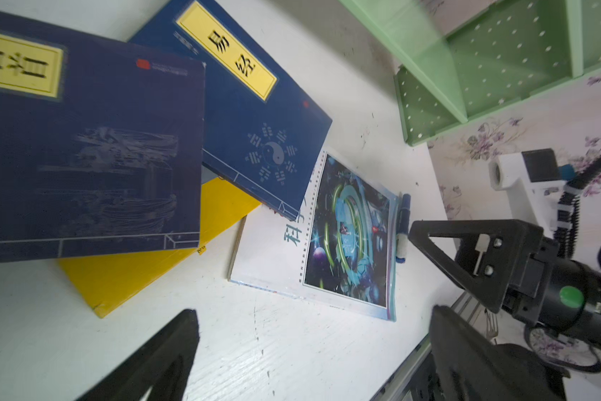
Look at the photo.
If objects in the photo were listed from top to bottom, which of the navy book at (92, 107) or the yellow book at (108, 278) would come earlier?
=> The navy book
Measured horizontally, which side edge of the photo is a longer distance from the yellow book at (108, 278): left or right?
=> Right
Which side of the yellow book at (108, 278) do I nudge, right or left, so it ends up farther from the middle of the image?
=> Right
